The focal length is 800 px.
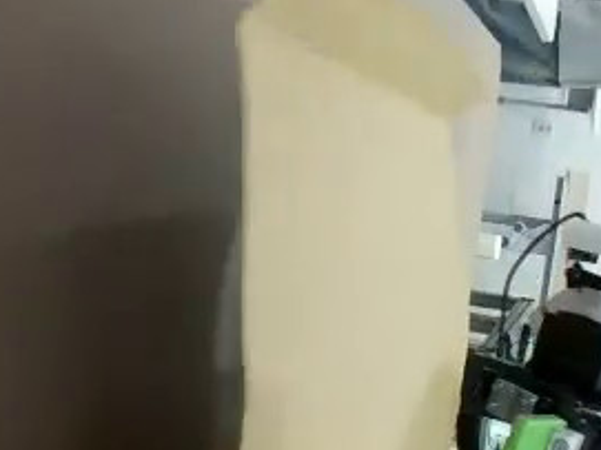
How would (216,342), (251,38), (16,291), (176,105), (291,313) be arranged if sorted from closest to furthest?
(251,38)
(291,313)
(16,291)
(176,105)
(216,342)

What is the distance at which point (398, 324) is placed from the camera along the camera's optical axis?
0.842 feet

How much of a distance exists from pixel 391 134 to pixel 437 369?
11.4 centimetres

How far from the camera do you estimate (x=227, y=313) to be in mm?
326

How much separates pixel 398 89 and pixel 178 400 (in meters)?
0.142

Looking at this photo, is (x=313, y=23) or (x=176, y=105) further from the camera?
(x=176, y=105)

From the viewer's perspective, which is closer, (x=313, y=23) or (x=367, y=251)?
(x=313, y=23)

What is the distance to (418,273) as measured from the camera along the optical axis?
28.2 cm

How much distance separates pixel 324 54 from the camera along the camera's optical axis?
0.601 ft

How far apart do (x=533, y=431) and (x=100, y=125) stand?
12.05 inches

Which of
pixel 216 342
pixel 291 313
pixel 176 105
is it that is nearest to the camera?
pixel 291 313

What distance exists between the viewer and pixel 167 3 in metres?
0.256

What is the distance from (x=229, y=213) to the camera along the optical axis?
318 mm

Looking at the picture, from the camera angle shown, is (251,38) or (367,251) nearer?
(251,38)

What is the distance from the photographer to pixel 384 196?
0.238 metres

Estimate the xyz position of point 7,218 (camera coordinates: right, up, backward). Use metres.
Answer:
(-0.076, 0.003, -0.200)

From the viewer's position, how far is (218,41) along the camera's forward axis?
29.0 cm

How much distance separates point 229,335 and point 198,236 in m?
0.055

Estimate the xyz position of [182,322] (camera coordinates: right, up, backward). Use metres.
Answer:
(-0.044, -0.036, -0.294)

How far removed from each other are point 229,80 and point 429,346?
5.01 inches

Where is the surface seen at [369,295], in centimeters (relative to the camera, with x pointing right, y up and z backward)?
(2.0, -2.0, -22.7)

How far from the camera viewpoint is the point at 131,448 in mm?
270

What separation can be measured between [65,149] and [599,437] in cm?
35.3
